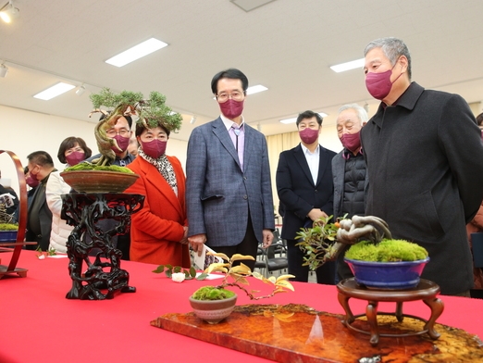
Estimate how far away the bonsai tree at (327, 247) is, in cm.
73.3
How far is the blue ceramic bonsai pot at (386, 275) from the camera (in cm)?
67.0
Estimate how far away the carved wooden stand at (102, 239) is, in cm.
119.4
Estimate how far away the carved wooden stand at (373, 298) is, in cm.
66.0
